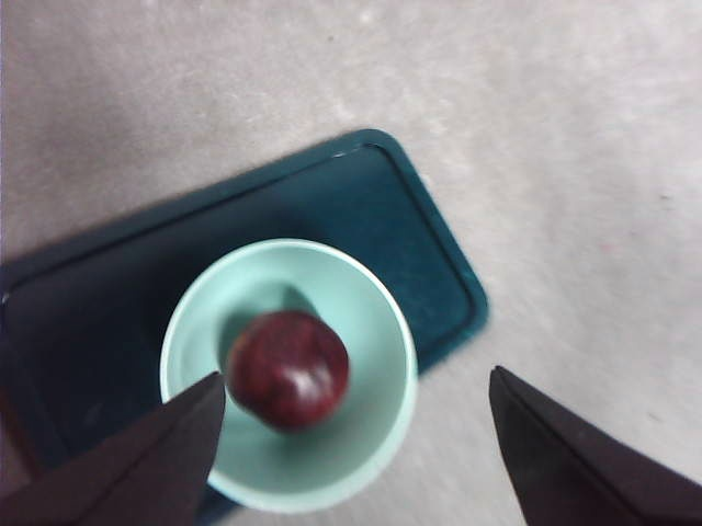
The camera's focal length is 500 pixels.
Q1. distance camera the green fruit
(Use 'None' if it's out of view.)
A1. None

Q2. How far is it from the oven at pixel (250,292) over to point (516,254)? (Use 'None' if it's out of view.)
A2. None

Q3. Tell me if point (261,353) is nearer to the camera than 200 mm. Reply YES or NO.
A3. NO.

Q4. Estimate the camera's range to the pale green bowl at pixel (384,319). (Use 'None' if it's out of view.)
A4. 269 mm.

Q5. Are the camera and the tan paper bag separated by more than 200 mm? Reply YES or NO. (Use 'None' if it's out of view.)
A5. None

Q6. How far is the plum from where the picture was taken? (Use 'None' if it's out of view.)
A6. 248 mm.

